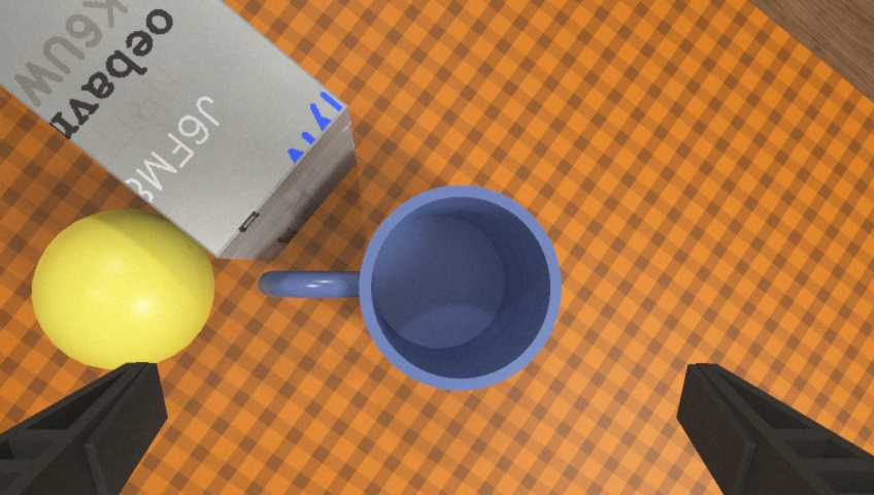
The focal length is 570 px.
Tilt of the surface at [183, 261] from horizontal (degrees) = 63
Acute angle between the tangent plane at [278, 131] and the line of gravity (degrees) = 90
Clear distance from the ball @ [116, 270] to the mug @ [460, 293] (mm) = 22
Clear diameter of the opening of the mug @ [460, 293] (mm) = 67
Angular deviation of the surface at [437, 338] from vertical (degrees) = 90
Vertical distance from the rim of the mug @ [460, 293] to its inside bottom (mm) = 71
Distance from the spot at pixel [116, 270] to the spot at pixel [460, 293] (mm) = 148
